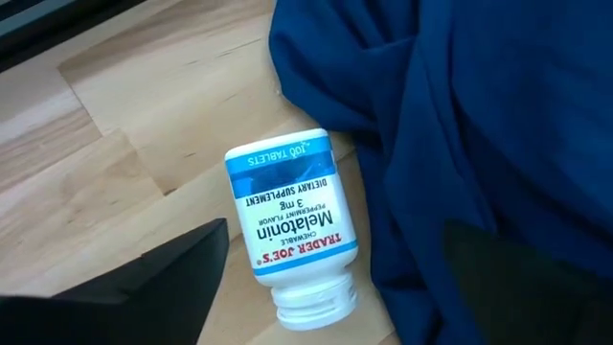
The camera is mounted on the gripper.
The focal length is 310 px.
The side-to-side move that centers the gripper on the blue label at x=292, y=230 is 17mm left.
